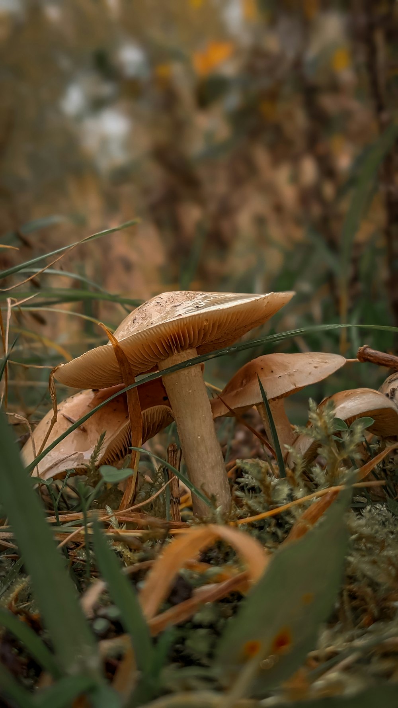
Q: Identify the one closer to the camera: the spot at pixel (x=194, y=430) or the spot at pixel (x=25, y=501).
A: spot at pixel (x=25, y=501)
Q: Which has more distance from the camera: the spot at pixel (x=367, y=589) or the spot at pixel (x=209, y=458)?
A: spot at pixel (x=209, y=458)
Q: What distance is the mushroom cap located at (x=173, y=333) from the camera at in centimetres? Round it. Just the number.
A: 15
